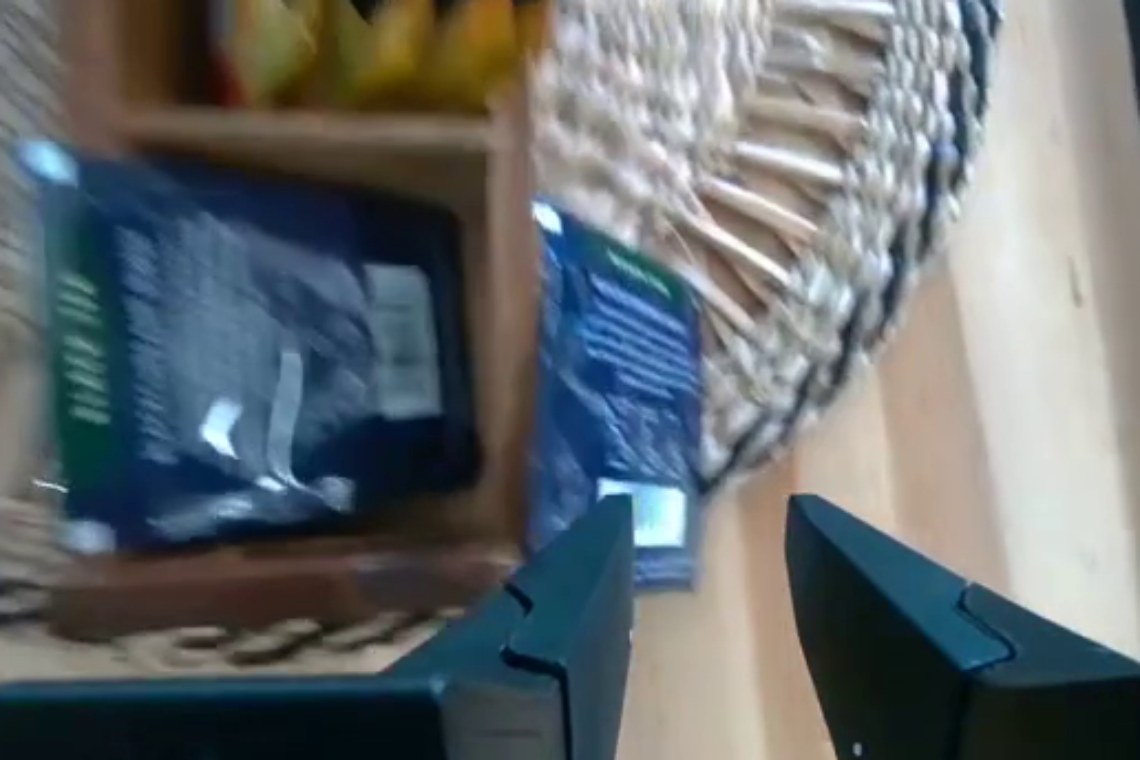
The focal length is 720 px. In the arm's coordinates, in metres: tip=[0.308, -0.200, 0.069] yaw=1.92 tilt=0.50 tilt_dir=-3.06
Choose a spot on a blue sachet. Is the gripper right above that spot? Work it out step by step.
Blue sachet: pixel (613, 363)
Spot straight below the gripper: (668, 511)
Error right in the picture ≈ -0.013 m
Error up in the picture ≈ 0.031 m
Picture right, in the arm's axes = (cos(yaw), sin(yaw)) = (cos(1.92), sin(1.92)) = (-0.342, 0.940)
Picture up, in the arm's axes = (-sin(yaw), cos(yaw)) = (-0.940, -0.342)
Move = error right × picture right + error up × picture up = -0.013 × (-0.342, 0.940) + 0.031 × (-0.940, -0.342) = (-0.025, -0.023) m
Goal = tip + move = (0.308, -0.200) + (-0.025, -0.023) = (0.283, -0.223) m
Distance to move = √((-0.025)² + (-0.023)²) = 0.034 m
Lined up (within 0.02 m)? 0.034 ≥ 0.02, so no
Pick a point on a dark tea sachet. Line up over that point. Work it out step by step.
Dark tea sachet: pixel (244, 352)
Spot straight below the gripper: (668, 511)
Error right in the picture ≈ -0.080 m
Error up in the picture ≈ 0.028 m
Picture right, in the arm's axes = (cos(yaw), sin(yaw)) = (cos(1.92), sin(1.92)) = (-0.342, 0.940)
Picture up, in the arm's axes = (-sin(yaw), cos(yaw)) = (-0.940, -0.342)
Move = error right × picture right + error up × picture up = -0.080 × (-0.342, 0.940) + 0.028 × (-0.940, -0.342) = (0.001, -0.085) m
Goal = tip + move = (0.308, -0.200) + (0.001, -0.085) = (0.309, -0.285) m
Distance to move = √(0.001² + (-0.085)²) = 0.085 m
Already lined up (within 0.02 m)? 0.085 ≥ 0.02, so no
